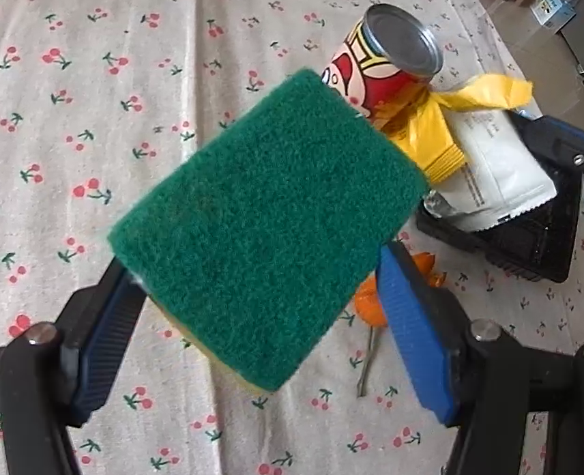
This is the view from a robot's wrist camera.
pixel of the red tin can: [388, 69]
pixel of the cherry-print tablecloth: [6, 124]
viewer distance to the point at [553, 156]: 19.7 cm.
yellow wrapper (x, y): [443, 124]
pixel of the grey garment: Can't see any grey garment.
the white packet depth (from camera): 22.1 cm.
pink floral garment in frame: No.
